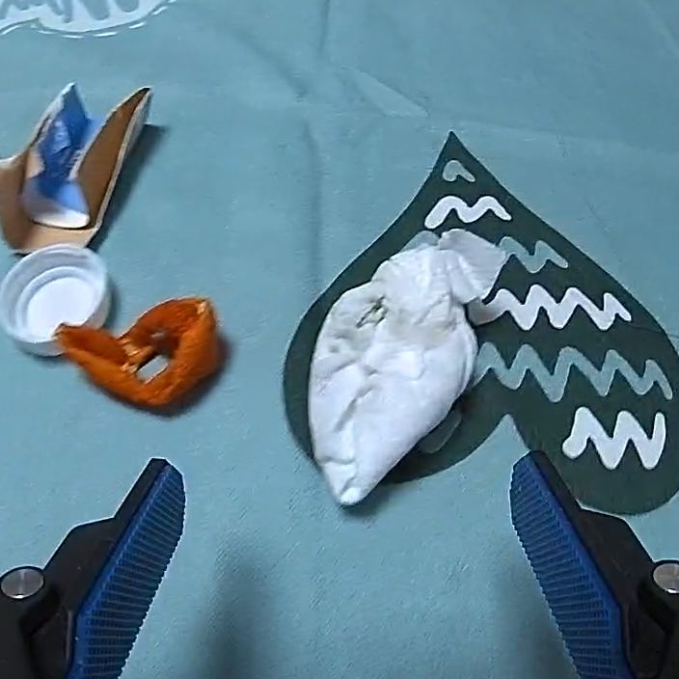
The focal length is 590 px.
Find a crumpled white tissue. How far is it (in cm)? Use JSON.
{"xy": [396, 360], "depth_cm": 16.6}
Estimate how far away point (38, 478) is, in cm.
15.7
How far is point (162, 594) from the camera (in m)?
0.144
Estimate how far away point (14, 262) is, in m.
0.201
